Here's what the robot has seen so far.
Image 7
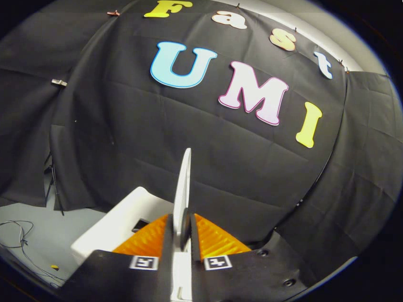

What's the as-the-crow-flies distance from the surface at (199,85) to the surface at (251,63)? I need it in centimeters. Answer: 38.1 centimetres
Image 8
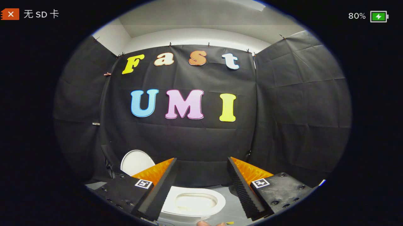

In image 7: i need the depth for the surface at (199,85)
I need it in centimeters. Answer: 78.4 centimetres
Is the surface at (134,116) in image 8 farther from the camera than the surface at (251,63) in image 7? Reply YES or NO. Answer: YES
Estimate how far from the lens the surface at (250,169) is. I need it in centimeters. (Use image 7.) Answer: 88.7 centimetres
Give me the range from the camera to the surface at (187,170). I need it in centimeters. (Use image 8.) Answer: 95.2 centimetres
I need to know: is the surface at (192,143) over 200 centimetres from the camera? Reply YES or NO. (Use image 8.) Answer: NO
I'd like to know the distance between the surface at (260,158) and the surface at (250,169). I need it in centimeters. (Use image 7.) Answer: 9.7 centimetres
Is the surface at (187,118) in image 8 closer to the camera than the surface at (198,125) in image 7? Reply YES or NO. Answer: NO
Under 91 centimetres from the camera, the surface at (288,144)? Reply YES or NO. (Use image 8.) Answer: YES
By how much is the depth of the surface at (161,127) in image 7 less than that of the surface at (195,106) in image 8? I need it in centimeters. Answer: 15.3 centimetres
